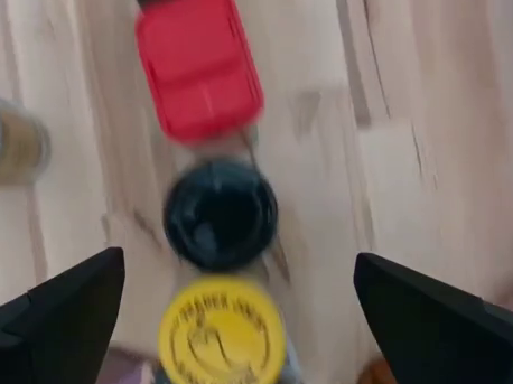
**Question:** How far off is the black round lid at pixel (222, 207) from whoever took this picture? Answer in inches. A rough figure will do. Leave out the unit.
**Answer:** 5

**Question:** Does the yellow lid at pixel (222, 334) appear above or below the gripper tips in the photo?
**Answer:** Below

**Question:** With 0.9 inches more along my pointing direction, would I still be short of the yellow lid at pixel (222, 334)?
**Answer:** No

